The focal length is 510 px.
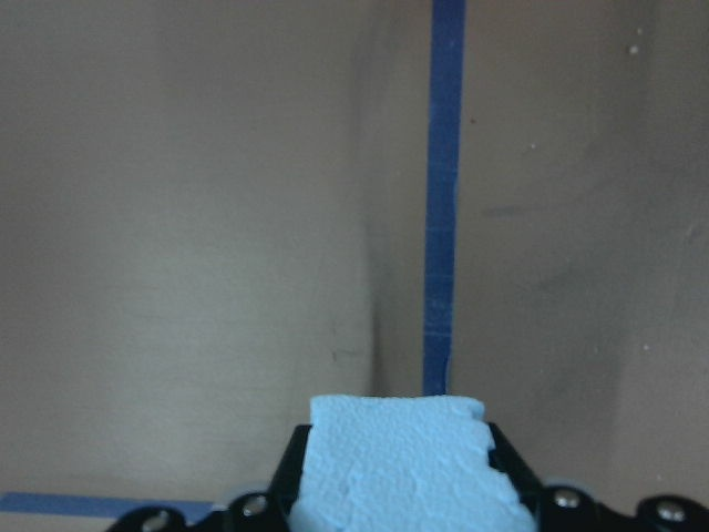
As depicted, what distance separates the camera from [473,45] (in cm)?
15.6

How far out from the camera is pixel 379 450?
13.2cm

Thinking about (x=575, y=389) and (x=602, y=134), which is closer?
(x=602, y=134)

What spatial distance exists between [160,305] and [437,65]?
0.125 m

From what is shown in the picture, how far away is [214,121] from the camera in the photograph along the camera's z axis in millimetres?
167

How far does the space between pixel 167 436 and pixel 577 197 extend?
0.172 m

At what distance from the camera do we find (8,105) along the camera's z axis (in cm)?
16.9

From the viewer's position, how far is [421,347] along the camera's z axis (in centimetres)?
18.2

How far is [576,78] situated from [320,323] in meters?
0.115

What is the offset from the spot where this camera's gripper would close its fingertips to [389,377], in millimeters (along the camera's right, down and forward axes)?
(-1, -19, 26)

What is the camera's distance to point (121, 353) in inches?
7.46

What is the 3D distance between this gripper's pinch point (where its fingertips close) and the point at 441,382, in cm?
3.5

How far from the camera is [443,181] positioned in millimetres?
167

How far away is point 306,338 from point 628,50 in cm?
13.9

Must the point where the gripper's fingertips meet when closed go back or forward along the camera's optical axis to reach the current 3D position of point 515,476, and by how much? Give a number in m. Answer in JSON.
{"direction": "back", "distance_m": 0.037}

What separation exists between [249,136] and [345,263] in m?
0.052

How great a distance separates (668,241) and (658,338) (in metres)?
0.034

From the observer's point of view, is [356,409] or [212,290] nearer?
[356,409]

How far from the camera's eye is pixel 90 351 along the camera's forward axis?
0.190 m

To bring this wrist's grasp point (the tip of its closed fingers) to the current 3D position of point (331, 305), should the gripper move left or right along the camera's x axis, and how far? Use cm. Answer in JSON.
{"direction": "left", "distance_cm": 2.1}

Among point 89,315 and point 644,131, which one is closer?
point 644,131

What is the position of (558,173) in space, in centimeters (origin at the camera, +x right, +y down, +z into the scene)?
(6.3, -2.9, 16.4)

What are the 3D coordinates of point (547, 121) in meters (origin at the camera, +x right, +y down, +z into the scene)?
(0.058, -0.044, 0.160)

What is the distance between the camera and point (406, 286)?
0.177 meters

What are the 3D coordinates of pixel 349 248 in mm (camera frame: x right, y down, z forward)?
(-4, -5, 174)
